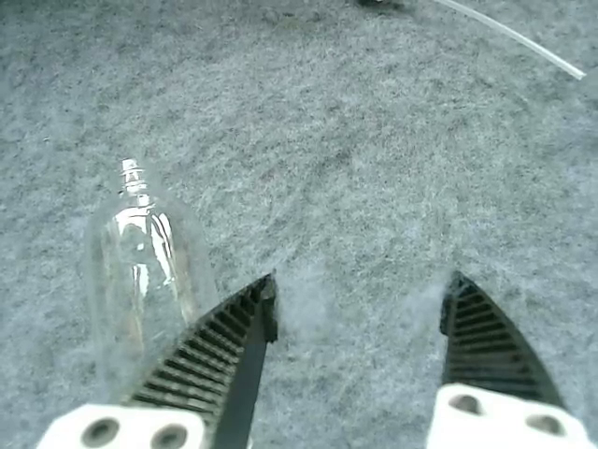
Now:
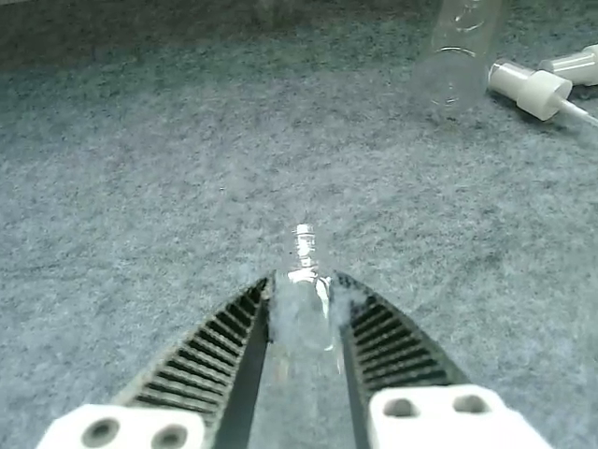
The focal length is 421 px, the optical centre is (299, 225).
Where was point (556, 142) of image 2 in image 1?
[394, 22]
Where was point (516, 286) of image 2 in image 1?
[366, 179]
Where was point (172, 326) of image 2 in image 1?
[14, 302]
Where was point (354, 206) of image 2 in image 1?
[197, 129]
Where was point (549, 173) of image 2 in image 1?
[390, 56]
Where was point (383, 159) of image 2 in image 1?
[221, 72]
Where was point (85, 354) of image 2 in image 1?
out of view
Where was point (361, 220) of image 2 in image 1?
[205, 143]
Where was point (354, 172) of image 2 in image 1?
[192, 92]
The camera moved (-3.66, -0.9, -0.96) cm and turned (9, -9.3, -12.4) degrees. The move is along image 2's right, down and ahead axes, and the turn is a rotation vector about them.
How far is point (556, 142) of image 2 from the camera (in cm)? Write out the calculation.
Same point in image 1: (394, 22)
Lens distortion: small
Without the rotation = (394, 22) rotated by (-9, 9.3, 12.4) degrees = (496, 121)
Disparity in x = 496 - 556 = -60 px
Pixels from centre = 496 - 299 = 197 px
Depth = (focal length * move right - pixels from centre * move ahead) / disparity = (421 * (-3.66) - 197 * (-0.96)) / (-60) = (-1540.86 - (-189.12)) / (-60) = -1351.74 / (-60) = 22.5 cm
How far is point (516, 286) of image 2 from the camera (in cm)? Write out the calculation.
Same point in image 1: (366, 179)
Lens distortion: small
Without the rotation = (366, 179) rotated by (-9, 9.3, 12.4) degrees = (439, 268)
Disparity in x = 439 - 516 = -77 px
Pixels from centre = 439 - 299 = 140 px
Depth = (focal length * move right - pixels from centre * move ahead) / disparity = (421 * (-3.66) - 140 * (-0.96)) / (-77) = (-1540.86 - (-134.4)) / (-77) = -1406.46 / (-77) = 18.3 cm
